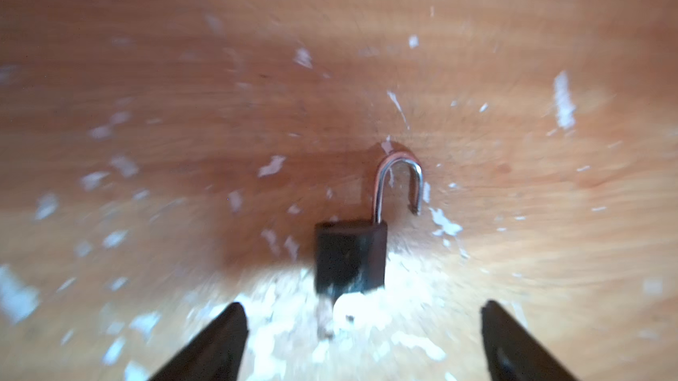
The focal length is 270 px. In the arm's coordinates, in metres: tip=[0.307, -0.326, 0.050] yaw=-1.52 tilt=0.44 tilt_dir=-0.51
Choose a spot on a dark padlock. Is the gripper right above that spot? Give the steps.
Dark padlock: at (351, 243)
Where the gripper would land: (346, 283)
Error right in the picture ~ 0.003 m
Error up in the picture ~ 0.016 m
Picture right, in the arm's axes = (cos(yaw), sin(yaw)) = (cos(-1.52), sin(-1.52)) = (0.051, -0.999)
Picture up, in the arm's axes = (-sin(yaw), cos(yaw)) = (0.999, 0.051)
Move = error right * picture right + error up * picture up = 0.003 * (0.051, -0.999) + 0.016 * (0.999, 0.051) = (0.016, -0.002) m
New position = tip + move = (0.307, -0.326) + (0.016, -0.002) = (0.323, -0.328) m
Length of the move = sqrt(0.016**2 + (-0.002)**2) = 0.016 m
Lined up (within 0.02 m)? 0.016 < 0.02, so yes
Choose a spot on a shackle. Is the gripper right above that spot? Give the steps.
Shackle: at (396, 156)
Where the gripper would land: (346, 283)
Error right in the picture ~ 0.028 m
Error up in the picture ~ 0.050 m
Picture right, in the arm's axes = (cos(yaw), sin(yaw)) = (cos(-1.52), sin(-1.52)) = (0.051, -0.999)
Picture up, in the arm's axes = (-sin(yaw), cos(yaw)) = (0.999, 0.051)
Move = error right * picture right + error up * picture up = 0.028 * (0.051, -0.999) + 0.050 * (0.999, 0.051) = (0.051, -0.025) m
New position = tip + move = (0.307, -0.326) + (0.051, -0.025) = (0.358, -0.351) m
Length of the move = sqrt(0.051**2 + (-0.025)**2) = 0.057 m
Lined up (within 0.02 m)? 0.057 >= 0.02, so no
